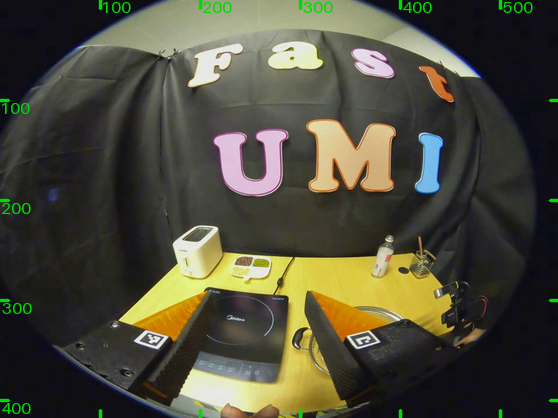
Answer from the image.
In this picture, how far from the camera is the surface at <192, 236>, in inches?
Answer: approx. 26.1 in
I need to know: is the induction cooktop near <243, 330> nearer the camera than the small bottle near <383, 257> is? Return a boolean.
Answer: true
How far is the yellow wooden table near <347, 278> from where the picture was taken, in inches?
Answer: approx. 24.8 in
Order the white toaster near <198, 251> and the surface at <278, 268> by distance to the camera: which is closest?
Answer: the white toaster near <198, 251>
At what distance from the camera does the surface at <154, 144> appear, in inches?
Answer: approx. 26.9 in
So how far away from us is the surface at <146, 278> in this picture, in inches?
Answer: approx. 26.2 in
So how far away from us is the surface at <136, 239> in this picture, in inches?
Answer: approx. 24.9 in
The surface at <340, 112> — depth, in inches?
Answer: approx. 22.7 in
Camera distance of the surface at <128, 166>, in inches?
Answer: approx. 22.6 in
